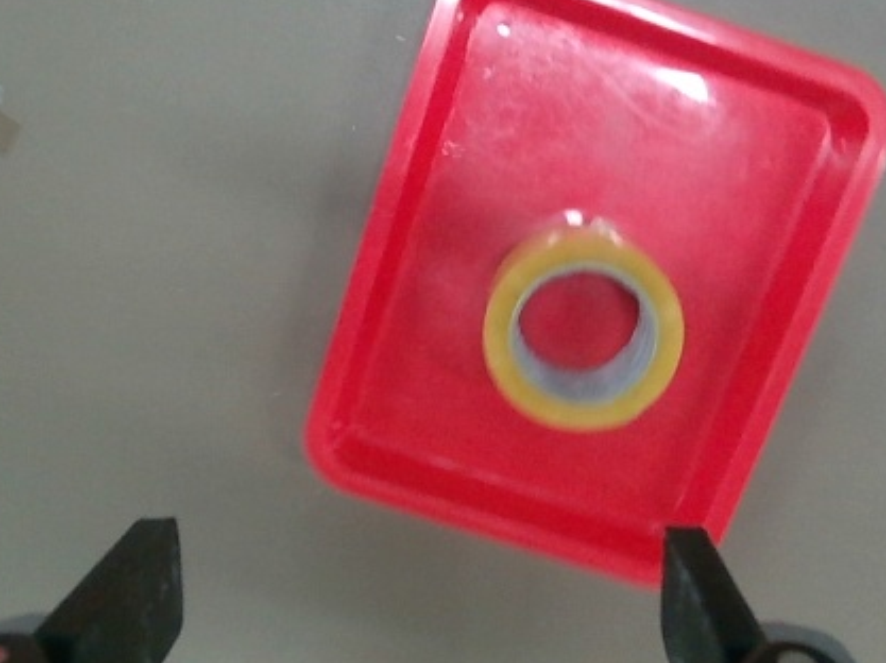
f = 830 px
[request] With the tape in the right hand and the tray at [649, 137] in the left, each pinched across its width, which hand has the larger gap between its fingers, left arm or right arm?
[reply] left arm
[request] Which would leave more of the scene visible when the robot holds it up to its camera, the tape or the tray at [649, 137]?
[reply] the tape
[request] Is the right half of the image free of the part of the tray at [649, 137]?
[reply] no
